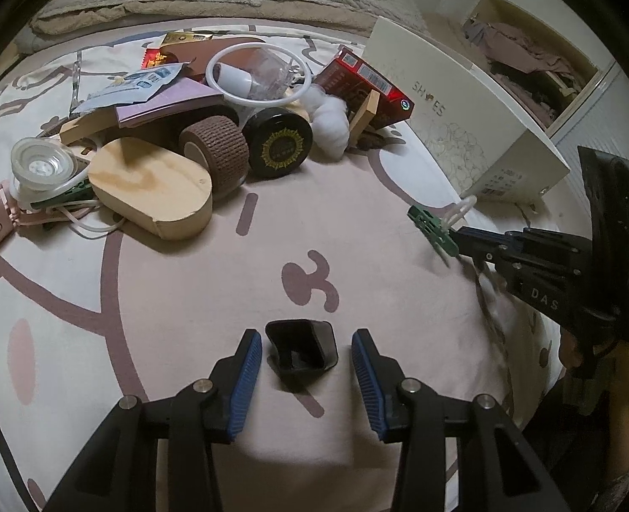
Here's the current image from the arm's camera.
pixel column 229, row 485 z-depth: 8 cm.
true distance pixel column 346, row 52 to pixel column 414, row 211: 15 cm.
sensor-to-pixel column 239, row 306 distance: 12 cm.
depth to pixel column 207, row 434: 6 cm.
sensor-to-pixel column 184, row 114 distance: 14 cm.
